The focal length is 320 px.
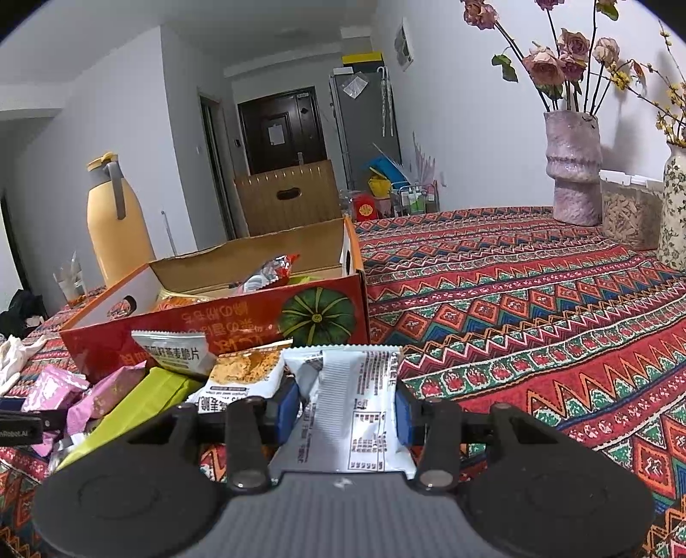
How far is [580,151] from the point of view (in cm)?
42.6

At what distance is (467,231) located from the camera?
529 mm

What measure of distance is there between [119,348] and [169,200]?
275.8cm

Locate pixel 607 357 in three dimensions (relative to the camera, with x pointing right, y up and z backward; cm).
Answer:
(20.4, -3.7, -18.3)

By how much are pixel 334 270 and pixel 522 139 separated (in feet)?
2.885

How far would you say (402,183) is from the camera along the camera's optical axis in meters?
2.453

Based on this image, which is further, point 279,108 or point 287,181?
point 279,108

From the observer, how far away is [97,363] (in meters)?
0.252

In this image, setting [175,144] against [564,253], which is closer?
[564,253]

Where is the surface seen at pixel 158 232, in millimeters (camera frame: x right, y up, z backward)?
(-1715, 714, -2539)

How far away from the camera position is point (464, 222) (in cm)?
59.2

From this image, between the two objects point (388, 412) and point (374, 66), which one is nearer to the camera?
point (388, 412)

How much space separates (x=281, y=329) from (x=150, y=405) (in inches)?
4.40

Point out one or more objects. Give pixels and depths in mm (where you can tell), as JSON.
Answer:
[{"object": "jar", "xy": [628, 219]}, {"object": "box", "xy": [240, 318], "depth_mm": 232}, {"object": "white snack packet", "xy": [356, 399], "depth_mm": 120}]

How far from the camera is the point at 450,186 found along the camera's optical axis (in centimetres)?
164.1

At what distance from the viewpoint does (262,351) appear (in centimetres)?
22.1

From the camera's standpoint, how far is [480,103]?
3.335ft

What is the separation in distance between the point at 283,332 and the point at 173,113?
3018 millimetres
